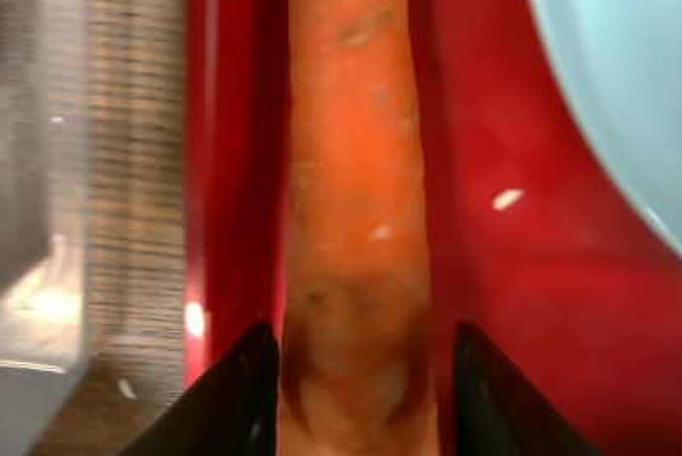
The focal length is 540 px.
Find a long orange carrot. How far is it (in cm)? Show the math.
Pixel: (356, 378)
Opposite edges: (293, 161), (421, 155)
Size in pixels = √((421 - 293)² + (161 - 155)²) = 128 px
Physical size ≈ 2.0 cm
Distance from the camera = focal length · physical size / size in pixels = 540 · 2.0 / 128 = 8.4 cm
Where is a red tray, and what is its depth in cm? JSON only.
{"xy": [677, 378], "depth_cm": 12.1}
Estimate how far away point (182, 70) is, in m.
0.111
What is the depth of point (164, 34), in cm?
11.0
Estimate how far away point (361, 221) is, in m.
0.080
